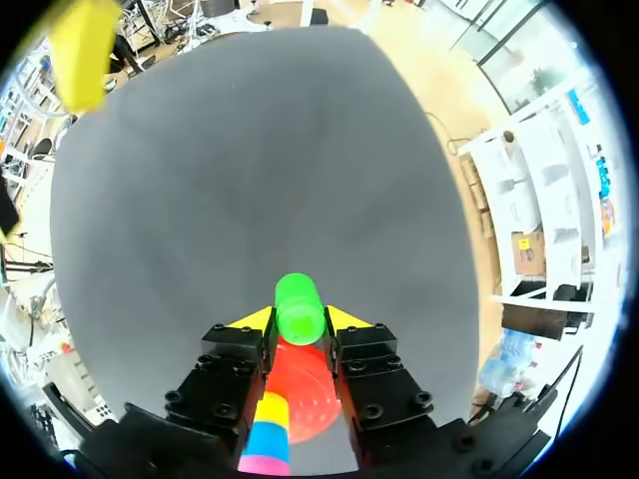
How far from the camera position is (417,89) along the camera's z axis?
109.9cm

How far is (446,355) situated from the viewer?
21.8 cm

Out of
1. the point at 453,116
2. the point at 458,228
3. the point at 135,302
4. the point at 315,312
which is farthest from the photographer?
the point at 453,116

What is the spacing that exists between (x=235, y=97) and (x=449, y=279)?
1.182 feet

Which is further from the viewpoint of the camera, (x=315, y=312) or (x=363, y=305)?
(x=363, y=305)

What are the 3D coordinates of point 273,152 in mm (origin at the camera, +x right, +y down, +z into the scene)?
(-36, -87, 213)

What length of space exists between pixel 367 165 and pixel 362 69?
0.559ft

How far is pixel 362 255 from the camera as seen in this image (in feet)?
0.704

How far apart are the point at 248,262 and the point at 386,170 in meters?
0.184

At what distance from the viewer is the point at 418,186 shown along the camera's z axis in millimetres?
229

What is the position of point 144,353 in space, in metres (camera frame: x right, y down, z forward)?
(-0.207, 0.154, 0.174)

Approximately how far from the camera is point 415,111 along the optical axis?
0.241 m

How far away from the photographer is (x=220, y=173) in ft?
0.673

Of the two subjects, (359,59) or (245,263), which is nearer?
(245,263)

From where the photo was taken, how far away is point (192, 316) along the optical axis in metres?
0.189

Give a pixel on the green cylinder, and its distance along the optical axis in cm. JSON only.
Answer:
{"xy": [298, 306], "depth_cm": 9.8}

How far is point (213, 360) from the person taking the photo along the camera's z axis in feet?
0.219

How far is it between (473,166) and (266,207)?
4.735 ft
